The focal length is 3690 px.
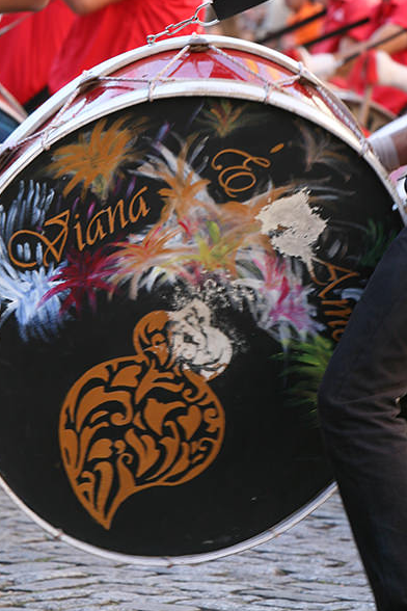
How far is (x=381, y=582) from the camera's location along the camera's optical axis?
7.32m

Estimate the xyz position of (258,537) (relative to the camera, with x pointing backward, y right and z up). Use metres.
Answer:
(-7.82, 0.12, -0.49)

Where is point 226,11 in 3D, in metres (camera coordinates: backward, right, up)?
(-7.70, 0.05, 0.61)

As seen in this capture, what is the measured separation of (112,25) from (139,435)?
14.0ft

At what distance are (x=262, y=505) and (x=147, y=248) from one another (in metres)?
0.60

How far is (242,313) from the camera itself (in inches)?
305

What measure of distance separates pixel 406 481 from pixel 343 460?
13cm

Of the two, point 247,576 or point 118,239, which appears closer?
point 118,239

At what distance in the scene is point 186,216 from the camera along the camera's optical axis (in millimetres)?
7716

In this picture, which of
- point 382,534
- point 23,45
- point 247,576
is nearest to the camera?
point 382,534

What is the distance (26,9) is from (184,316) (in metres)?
1.58

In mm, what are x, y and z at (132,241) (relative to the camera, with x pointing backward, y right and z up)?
(-7696, -148, 133)

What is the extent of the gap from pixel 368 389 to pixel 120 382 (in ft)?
2.19

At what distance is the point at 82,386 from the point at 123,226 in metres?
0.34

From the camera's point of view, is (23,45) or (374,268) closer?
(374,268)

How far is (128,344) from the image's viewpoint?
304 inches

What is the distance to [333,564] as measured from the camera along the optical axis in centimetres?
1012

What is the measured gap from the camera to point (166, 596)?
9316 millimetres

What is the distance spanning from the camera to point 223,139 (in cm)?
770

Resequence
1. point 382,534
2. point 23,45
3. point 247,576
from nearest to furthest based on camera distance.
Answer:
point 382,534 → point 247,576 → point 23,45

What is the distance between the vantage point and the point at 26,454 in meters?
7.66

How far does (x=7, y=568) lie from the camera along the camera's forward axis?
9.83 m
